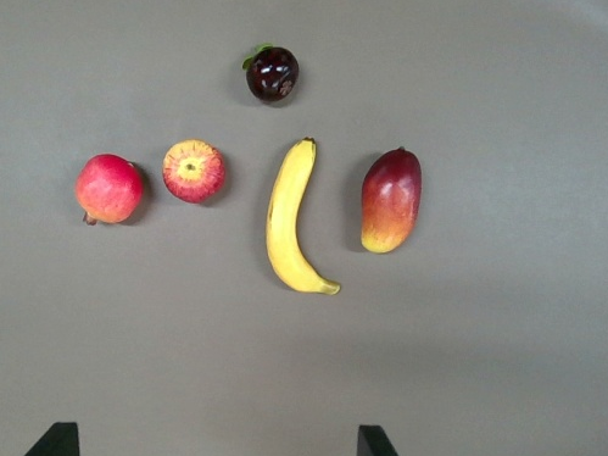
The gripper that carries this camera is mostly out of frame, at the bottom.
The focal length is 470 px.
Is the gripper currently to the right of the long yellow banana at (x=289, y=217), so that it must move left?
No
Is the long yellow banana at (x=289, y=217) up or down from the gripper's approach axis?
Move the gripper up.
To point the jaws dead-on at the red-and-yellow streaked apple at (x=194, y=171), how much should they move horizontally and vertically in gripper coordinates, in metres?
Go 0.050 m left and 0.141 m up.
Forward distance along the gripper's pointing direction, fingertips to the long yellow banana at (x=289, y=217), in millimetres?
Estimated 404 mm.
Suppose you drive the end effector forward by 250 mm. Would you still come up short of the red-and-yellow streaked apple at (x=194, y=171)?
Yes
